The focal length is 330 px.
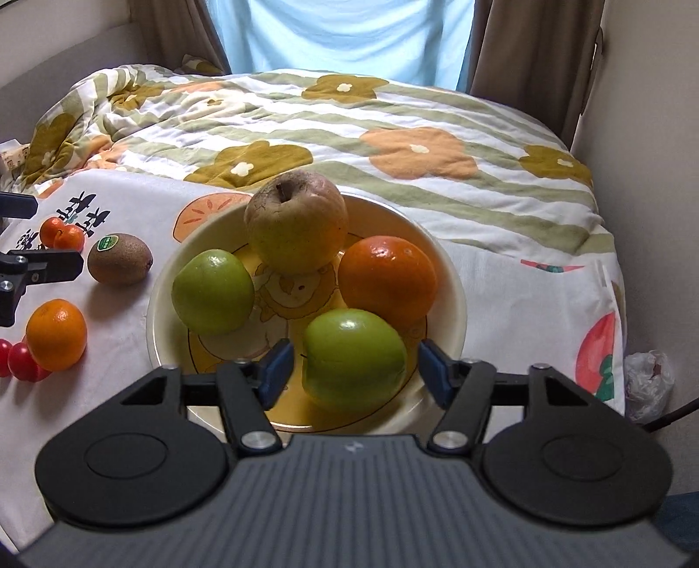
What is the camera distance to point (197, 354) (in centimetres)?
18.9

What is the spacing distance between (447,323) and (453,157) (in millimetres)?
645

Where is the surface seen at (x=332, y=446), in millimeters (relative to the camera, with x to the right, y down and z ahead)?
(-4, 34, 56)

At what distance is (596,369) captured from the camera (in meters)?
0.167

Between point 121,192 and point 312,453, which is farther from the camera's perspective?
point 121,192

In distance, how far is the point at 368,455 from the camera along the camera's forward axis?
0.054m

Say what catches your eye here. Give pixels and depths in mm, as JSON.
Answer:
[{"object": "green apple", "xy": [353, 360], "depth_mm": 123}, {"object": "quilt", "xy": [393, 131], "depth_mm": 794}, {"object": "kiwi", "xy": [119, 259], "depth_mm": 211}, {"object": "cloth", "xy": [516, 314], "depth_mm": 224}, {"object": "yellow bowl", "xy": [450, 280], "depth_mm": 201}]

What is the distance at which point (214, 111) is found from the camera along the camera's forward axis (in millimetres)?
904

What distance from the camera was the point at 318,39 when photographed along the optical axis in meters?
1.242

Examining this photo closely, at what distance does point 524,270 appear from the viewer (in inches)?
10.07

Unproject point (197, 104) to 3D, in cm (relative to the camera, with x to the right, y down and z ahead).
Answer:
(-53.4, -56.8, 92.7)

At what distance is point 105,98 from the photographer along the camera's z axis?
32.32 inches

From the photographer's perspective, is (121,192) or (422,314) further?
(121,192)

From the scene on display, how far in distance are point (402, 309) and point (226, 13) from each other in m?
1.792

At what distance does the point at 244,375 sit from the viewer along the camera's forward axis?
98 millimetres

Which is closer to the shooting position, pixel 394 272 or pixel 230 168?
pixel 394 272

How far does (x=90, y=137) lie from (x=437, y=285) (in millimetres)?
1180

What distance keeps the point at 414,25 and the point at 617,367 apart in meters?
1.482
